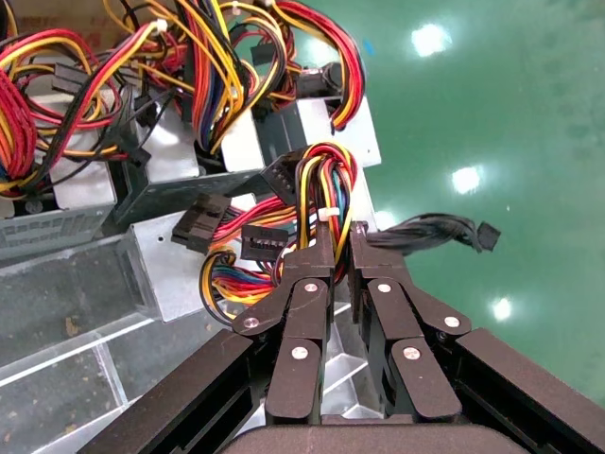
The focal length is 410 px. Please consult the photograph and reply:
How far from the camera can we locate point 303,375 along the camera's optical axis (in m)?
0.082

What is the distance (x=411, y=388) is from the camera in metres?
0.079

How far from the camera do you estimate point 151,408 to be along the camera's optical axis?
7.6cm

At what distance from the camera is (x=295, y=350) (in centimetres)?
8.9

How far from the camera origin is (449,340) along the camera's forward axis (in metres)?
0.095

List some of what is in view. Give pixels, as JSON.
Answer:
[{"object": "wires", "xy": [325, 184]}]

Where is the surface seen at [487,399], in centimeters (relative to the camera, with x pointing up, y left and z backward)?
(-3.8, -4.1, -8.9)

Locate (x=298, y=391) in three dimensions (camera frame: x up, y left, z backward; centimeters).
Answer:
(-3.1, 0.1, -7.8)

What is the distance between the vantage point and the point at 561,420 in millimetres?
71

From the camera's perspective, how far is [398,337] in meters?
0.094

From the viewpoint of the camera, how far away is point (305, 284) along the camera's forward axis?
0.380 ft
